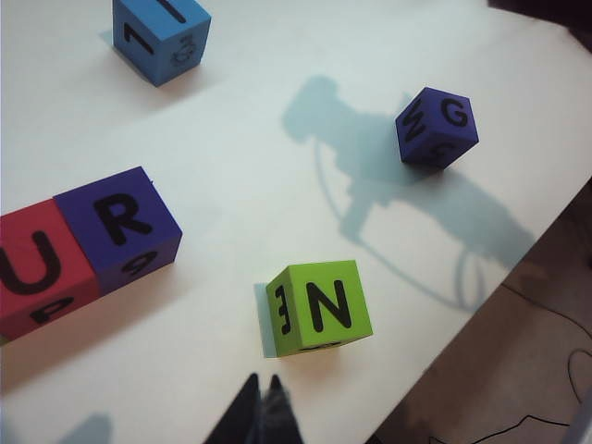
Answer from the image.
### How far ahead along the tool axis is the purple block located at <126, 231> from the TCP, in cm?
14.0 cm

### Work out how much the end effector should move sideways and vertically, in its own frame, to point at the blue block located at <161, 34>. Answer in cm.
9.5 cm to the left, then 5.1 cm up

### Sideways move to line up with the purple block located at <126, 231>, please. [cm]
9.2 cm to the left

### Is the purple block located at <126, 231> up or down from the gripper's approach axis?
down

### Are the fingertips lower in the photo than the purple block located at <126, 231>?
yes

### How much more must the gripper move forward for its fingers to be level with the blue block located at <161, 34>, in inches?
10.4 in

